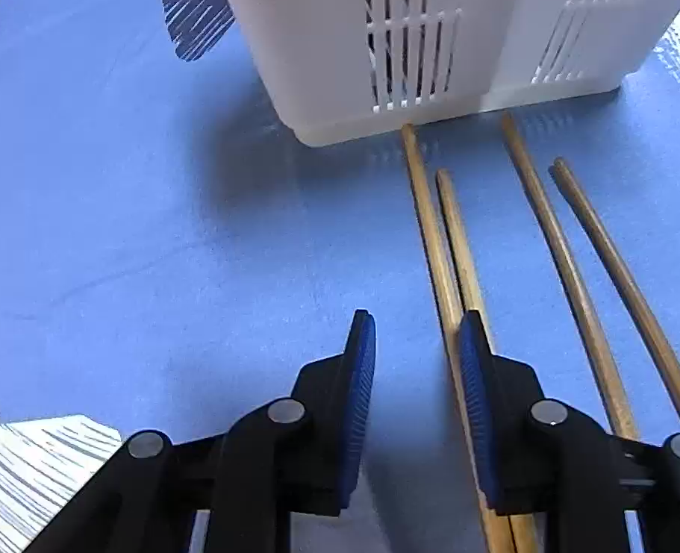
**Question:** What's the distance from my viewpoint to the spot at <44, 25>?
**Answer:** Looks like 20.1 cm.

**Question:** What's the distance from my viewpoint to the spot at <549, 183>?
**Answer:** Looks like 14.4 cm.

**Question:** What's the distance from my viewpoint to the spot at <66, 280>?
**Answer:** Looks like 16.1 cm.

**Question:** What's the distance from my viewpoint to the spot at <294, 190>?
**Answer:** Looks like 15.5 cm.

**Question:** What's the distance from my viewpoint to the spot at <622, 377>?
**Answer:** Looks like 12.7 cm.

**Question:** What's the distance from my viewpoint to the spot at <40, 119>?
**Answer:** Looks like 18.2 cm.

